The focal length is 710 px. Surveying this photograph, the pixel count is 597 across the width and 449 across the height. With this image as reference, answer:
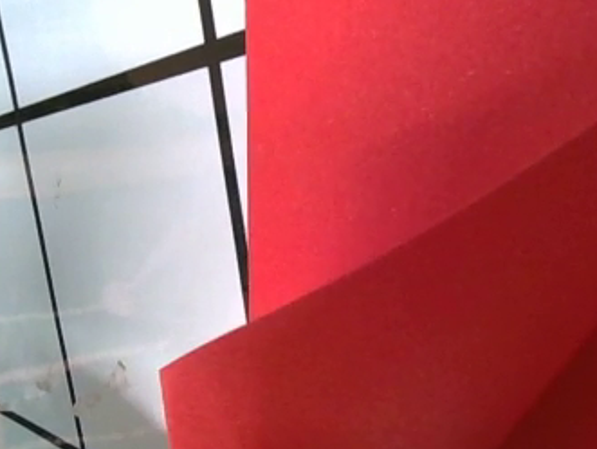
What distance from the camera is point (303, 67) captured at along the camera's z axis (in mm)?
104

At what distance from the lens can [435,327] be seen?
8.3cm

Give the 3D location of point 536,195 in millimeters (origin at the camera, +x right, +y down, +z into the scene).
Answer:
(25, -3, 73)

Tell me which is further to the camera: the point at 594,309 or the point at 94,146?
the point at 94,146

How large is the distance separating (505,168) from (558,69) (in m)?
0.012

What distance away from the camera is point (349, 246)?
0.338 ft

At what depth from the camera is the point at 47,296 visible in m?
0.214

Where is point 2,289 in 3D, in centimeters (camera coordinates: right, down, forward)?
(-9.7, 2.2, 24.6)

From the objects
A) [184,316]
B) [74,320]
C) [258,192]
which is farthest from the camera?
[74,320]

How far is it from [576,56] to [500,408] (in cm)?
4.1

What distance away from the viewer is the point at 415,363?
0.086m

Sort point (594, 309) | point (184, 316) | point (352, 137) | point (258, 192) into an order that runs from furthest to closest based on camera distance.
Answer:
1. point (184, 316)
2. point (258, 192)
3. point (352, 137)
4. point (594, 309)

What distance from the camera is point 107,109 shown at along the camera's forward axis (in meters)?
0.163

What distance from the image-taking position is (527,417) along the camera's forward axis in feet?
0.268

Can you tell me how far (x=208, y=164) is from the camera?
0.135m

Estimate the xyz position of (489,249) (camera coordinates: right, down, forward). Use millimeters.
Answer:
(21, 3, 78)

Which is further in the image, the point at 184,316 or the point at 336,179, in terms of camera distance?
the point at 184,316

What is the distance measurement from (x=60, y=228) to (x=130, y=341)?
0.041 m

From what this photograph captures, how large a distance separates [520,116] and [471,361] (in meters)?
0.029

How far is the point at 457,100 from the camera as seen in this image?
8.4 cm

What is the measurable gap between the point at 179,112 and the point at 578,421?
94mm

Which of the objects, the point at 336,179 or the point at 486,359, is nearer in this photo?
the point at 486,359
